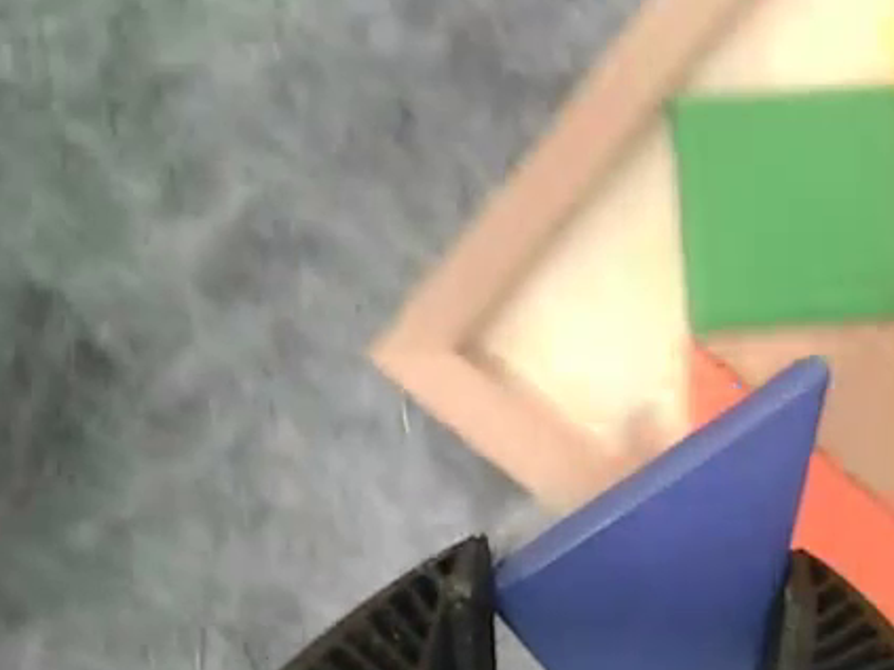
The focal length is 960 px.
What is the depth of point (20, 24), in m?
0.152
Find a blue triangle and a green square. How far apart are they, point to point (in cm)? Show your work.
Blue triangle: pixel (641, 601), depth ≈ 12.3 cm
Green square: pixel (791, 180), depth ≈ 16.0 cm
Gap in the image plane ≈ 6.9 cm
Depth gap = 16.0 - 12.3 = 3.7 cm
Total distance = √(gap in the image plane² + depth gap²) = √(6.9² + 3.7²) = 7.8 cm
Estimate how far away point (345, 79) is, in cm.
15.5
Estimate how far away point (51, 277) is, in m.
0.159
